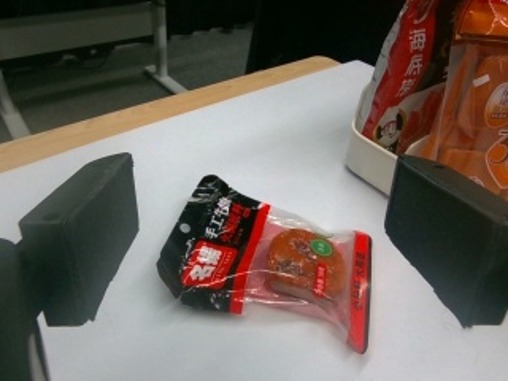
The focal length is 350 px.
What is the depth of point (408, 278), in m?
0.275
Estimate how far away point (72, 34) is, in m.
1.491
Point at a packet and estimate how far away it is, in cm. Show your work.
Pixel: (245, 256)
Opposite edges: (173, 229), (368, 305)
Span in pixels = sqrt((368 - 173)**2 + (305 - 229)**2) = 209 px
Physical span ~ 15.1 cm
Depth = focal length * physical span / span in pixels = 350 * 15.1 / 209 = 25.3 cm
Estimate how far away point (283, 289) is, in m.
0.234
